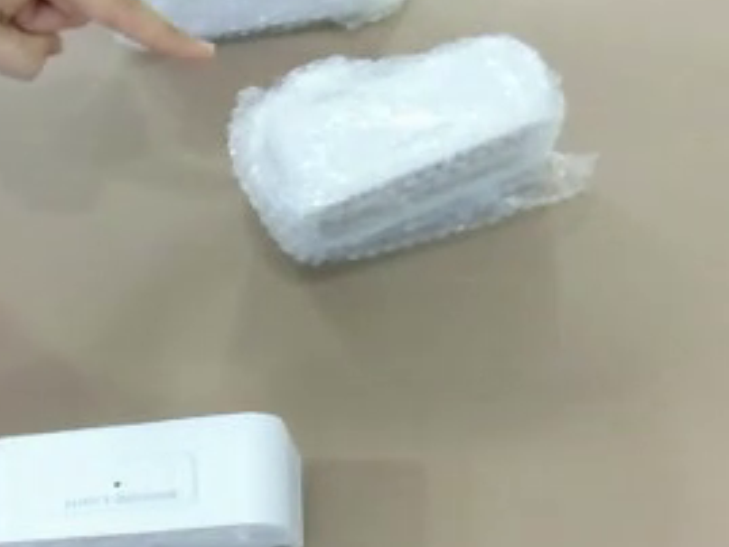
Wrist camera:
From the viewpoint of this photo, pixel 676,483 is 434 mm away.
Comparing pixel 361,307 with pixel 144,494, the nearer to the camera is pixel 144,494.
Measured from the camera, pixel 551,510 is 434 mm away.
The direct distance between pixel 25,242 and pixel 361,307 works out to 196 mm.
The camera's distance to pixel 234,396 comes out to 476 mm.
The image puts pixel 25,242 at a depth of 533 mm.
Along the camera's viewing axis, pixel 250,177 is 450 mm out.
The vector from pixel 250,177 to pixel 551,510 has a length of 204 mm.
